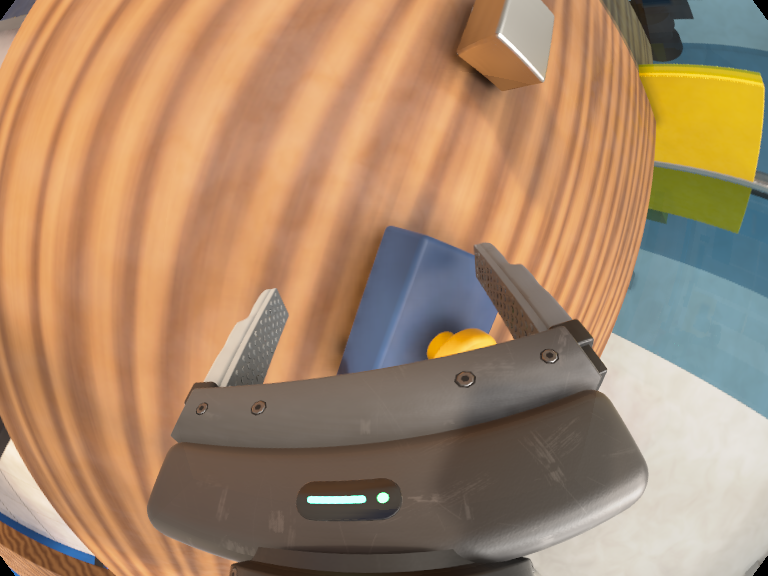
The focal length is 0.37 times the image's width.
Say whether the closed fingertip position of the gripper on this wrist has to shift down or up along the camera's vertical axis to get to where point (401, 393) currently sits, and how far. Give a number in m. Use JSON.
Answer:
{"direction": "down", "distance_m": 0.026}

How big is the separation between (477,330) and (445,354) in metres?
0.026

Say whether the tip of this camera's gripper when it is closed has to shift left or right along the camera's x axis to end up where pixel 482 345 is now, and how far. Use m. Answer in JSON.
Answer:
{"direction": "right", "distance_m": 0.061}

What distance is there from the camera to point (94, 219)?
4.31 inches

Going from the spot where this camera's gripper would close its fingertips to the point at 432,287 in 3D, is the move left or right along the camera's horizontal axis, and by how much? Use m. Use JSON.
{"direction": "right", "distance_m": 0.033}

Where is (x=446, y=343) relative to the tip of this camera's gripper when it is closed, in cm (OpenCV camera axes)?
(4.0, 3.4, 0.1)

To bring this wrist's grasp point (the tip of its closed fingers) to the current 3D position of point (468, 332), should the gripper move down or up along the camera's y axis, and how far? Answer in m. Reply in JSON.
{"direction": "down", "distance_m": 0.029}

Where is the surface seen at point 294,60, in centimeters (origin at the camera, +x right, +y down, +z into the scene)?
(-5.9, -14.9, 13.6)

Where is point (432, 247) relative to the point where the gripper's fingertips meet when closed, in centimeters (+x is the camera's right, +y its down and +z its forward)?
(3.2, -1.9, 0.2)

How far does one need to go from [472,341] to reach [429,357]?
1.54 inches

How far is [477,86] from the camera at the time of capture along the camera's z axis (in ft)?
0.644

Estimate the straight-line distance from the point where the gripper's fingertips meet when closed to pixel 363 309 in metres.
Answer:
0.046

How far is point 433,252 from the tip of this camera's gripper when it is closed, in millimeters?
37

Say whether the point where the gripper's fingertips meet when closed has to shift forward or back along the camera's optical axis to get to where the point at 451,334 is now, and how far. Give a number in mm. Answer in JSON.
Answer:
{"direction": "forward", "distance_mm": 27}

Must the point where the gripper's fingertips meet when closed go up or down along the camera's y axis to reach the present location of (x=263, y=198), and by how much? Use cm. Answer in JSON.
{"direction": "up", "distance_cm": 5.3}

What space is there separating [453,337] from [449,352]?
0.40 inches

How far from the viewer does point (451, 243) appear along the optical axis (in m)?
0.235

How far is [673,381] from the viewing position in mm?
1920

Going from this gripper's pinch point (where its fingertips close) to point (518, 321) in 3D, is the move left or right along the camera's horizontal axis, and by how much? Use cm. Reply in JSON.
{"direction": "right", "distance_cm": 5.4}

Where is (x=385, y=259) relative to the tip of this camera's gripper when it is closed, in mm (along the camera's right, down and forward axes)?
(6, -15, 29)
